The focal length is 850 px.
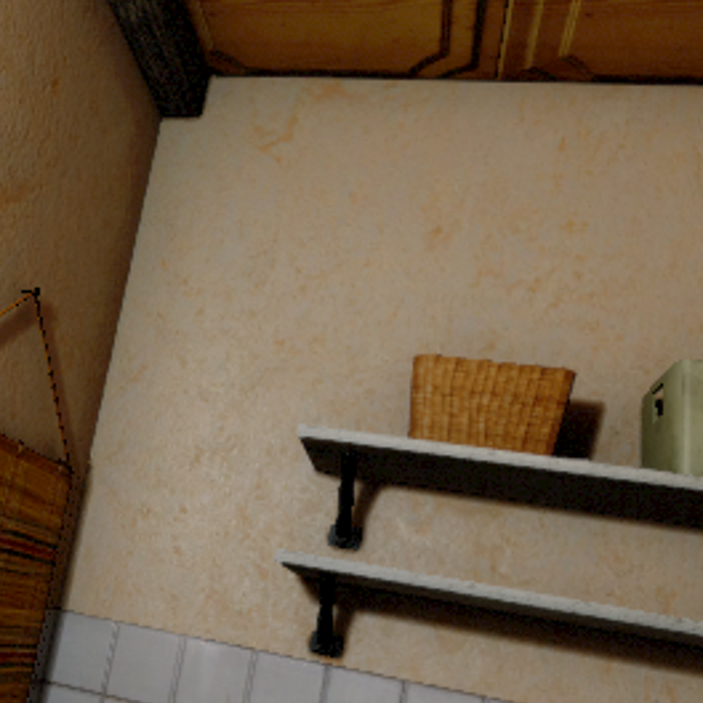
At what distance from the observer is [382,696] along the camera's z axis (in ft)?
6.06

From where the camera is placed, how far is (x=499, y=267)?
7.13ft

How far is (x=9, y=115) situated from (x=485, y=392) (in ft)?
3.44

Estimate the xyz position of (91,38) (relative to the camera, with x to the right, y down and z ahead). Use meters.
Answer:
(-0.57, -0.66, 1.92)

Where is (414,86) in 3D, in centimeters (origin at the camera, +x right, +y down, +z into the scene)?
(13, -63, 235)

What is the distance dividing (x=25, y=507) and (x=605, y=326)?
136cm

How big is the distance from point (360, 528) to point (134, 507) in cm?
56

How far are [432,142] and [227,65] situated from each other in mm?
573

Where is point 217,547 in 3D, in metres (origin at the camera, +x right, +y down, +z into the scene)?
(-0.33, 0.48, 1.98)

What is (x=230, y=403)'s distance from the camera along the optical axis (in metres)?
2.10

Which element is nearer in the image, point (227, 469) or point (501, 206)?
point (227, 469)

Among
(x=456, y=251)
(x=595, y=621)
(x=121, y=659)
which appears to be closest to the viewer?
(x=595, y=621)

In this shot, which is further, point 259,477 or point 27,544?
point 259,477

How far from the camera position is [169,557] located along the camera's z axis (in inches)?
77.9

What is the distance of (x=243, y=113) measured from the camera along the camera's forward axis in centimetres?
237

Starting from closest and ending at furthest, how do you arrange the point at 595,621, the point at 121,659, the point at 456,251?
the point at 595,621 → the point at 121,659 → the point at 456,251

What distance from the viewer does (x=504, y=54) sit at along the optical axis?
2.24m

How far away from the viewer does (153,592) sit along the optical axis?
76.9 inches

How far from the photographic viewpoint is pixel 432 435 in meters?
1.76

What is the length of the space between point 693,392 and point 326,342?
0.81 m

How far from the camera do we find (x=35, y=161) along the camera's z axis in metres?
1.70

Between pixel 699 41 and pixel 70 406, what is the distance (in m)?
1.58

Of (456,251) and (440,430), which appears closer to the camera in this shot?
(440,430)
